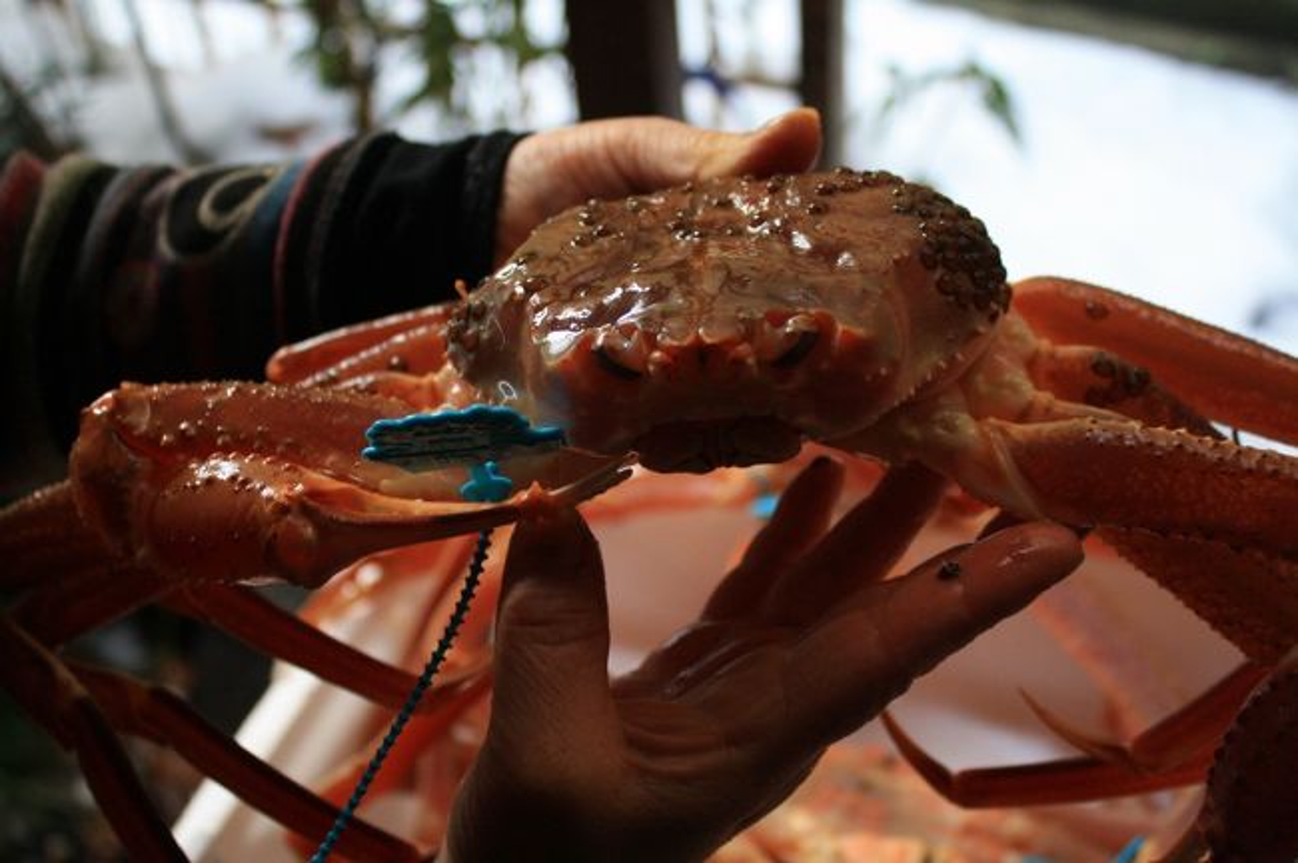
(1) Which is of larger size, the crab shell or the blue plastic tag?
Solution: The crab shell.
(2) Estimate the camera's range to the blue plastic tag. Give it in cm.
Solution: About 37.7 centimetres.
